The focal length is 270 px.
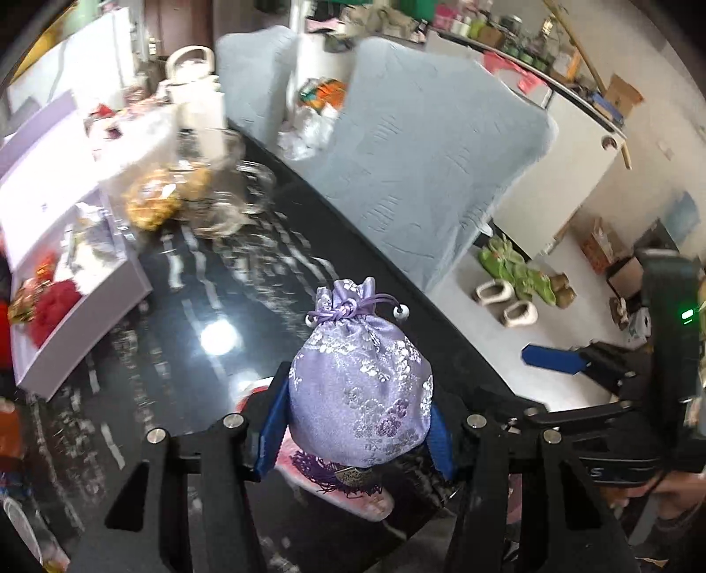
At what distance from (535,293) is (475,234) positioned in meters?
1.176

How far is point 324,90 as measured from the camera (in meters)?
1.542

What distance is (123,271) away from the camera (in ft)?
0.655

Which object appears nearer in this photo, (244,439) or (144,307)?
(244,439)

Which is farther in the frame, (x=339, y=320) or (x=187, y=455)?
(x=339, y=320)

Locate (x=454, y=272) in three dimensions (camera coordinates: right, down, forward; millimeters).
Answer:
(506, -127, 1262)

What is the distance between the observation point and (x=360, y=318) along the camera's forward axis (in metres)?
0.107

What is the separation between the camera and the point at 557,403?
96.0 centimetres

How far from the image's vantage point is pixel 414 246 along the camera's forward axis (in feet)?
1.640

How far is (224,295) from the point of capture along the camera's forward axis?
0.848 feet

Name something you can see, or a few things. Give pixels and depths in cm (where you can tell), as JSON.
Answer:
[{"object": "white kettle", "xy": [193, 83]}, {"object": "lilac brocade drawstring pouch", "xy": [360, 388], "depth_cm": 8.8}, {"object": "glossy black table", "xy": [198, 308], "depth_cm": 24.6}, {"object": "open lavender box", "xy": [54, 245]}]

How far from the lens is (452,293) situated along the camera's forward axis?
3.926 feet

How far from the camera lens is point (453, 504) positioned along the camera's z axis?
7.27 inches

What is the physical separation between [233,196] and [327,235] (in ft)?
0.391

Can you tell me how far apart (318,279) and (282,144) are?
1716 mm

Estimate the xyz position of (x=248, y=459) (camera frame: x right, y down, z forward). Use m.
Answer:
(-0.029, 0.046, 0.063)

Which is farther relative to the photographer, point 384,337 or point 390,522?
point 390,522

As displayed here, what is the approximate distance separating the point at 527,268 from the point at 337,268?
147.9cm
